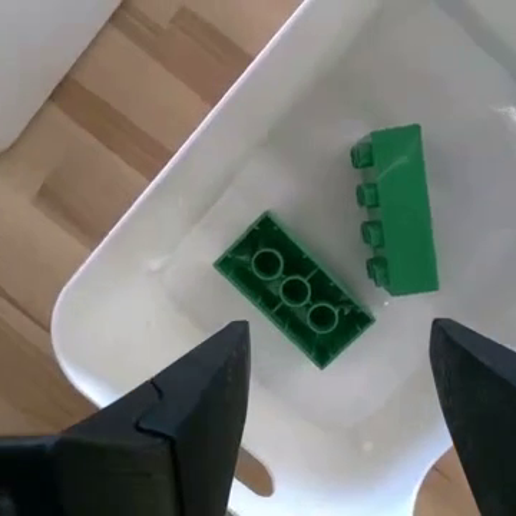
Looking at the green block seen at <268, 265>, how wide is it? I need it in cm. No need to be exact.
That'd be about 3 centimetres.
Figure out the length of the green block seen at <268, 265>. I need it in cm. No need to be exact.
Looks like 7 centimetres.
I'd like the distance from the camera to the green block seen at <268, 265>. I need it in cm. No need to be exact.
The camera is 20 centimetres from the green block seen at <268, 265>.
